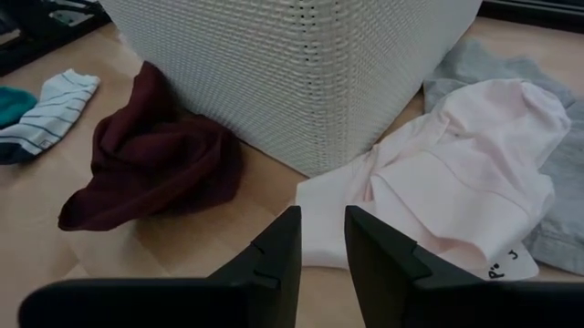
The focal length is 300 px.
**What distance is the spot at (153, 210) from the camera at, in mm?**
222

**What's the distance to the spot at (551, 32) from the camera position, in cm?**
35.6

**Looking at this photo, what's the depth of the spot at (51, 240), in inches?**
10.4

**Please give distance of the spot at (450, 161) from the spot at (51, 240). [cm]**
34.4

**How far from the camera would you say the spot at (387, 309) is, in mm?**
68

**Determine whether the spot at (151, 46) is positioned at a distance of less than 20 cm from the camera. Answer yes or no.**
no

